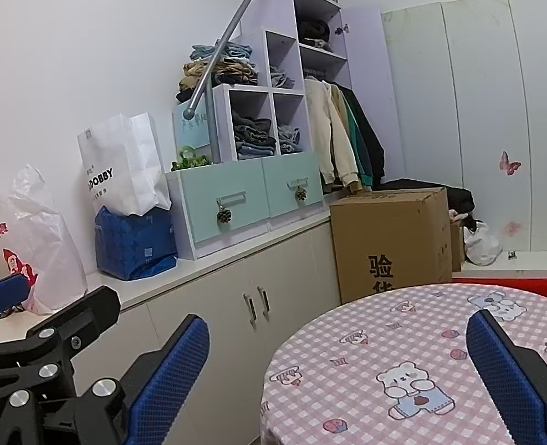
Question: Of the two, pixel (416,355) and pixel (313,312), which is closest to the camera? Use a full sentence.
Answer: In this photo, of pixel (416,355) and pixel (313,312), the one closer to the camera is pixel (416,355).

Question: In this picture, how far from the camera is pixel (177,259)? Use a full sentence.
Answer: From the viewpoint of this photo, pixel (177,259) is 1175mm away.

Question: Tell me how far into the scene pixel (246,158) sits, measured from the camera. Use a full sentence.
Answer: The distance from the camera to pixel (246,158) is 1316mm.

Question: Pick the farther one: pixel (420,421) or pixel (226,320). Use a full sentence.
Answer: Comparing how far pixel (420,421) and pixel (226,320) are from the camera, the farther is pixel (226,320).

